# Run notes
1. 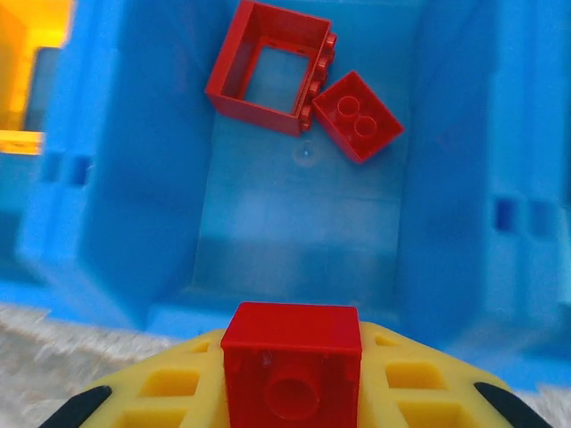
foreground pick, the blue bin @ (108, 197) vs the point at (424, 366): point at (424, 366)
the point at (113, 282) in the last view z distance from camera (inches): 5.4
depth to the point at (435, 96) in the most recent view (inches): 6.9
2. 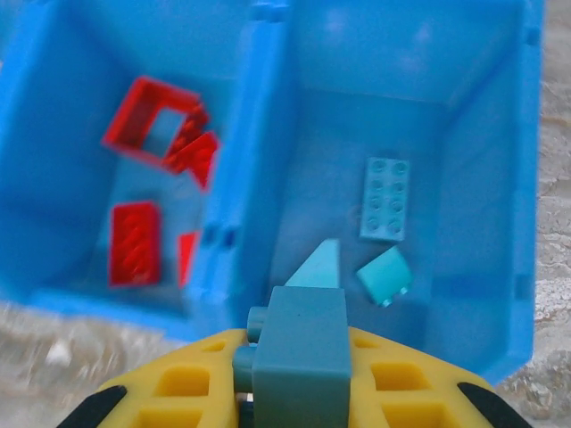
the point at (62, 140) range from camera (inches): 9.7
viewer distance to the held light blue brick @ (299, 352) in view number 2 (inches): 2.6
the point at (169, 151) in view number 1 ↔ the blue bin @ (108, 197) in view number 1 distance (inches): 2.0
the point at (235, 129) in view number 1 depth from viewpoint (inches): 9.2
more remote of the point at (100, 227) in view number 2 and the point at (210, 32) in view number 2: point at (100, 227) in view number 2
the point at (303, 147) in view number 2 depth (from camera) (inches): 11.7
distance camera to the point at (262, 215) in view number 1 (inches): 8.8
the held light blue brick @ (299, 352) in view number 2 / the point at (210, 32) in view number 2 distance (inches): 10.2
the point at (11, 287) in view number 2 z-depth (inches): 8.8
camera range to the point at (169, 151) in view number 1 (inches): 6.8
